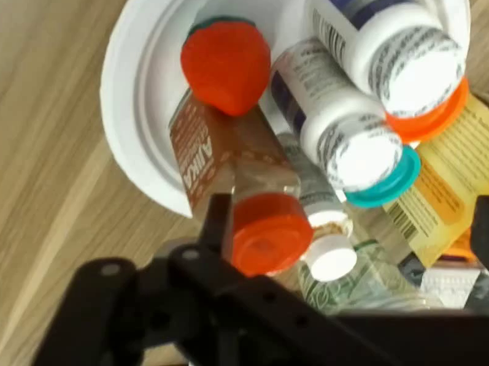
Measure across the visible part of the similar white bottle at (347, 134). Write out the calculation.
Real size ≈ 8.8 cm
Edge pixels: (281, 57), (385, 178)
Size in pixels = √((385 - 281)² + (178 - 57)²) = 160 px
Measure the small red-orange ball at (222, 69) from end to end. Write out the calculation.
Real size ≈ 4.6 cm
Edge pixels: (206, 104), (247, 20)
Size in pixels = √((247 - 206)² + (104 - 20)²) = 93 px
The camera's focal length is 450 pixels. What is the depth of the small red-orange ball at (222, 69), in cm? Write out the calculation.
Depth = focal length × real size / size in pixels = 450 × 4.6 / 93 = 22.3 cm
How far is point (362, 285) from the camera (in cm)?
28.5
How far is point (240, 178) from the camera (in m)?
0.200
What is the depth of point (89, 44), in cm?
22.4
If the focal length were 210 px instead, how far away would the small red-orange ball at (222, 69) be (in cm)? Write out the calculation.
Depth = focal length × real size / size in pixels = 210 × 4.6 / 93 = 10.4 cm
